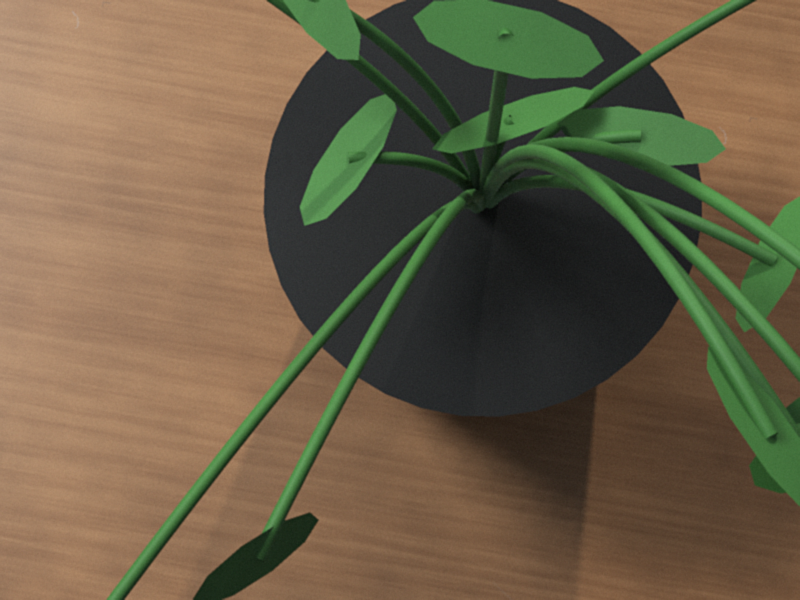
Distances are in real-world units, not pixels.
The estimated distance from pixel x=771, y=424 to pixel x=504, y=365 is 28.8 cm.
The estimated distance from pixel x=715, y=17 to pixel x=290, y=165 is 17.3 cm.
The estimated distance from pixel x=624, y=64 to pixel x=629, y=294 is 8.0 cm.
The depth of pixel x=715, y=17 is 83.8 cm.
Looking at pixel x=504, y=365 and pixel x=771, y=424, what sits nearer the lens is pixel x=771, y=424.
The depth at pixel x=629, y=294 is 93.3 cm.
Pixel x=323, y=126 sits 94.3 cm from the camera.
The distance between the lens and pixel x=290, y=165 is 94.1 cm.
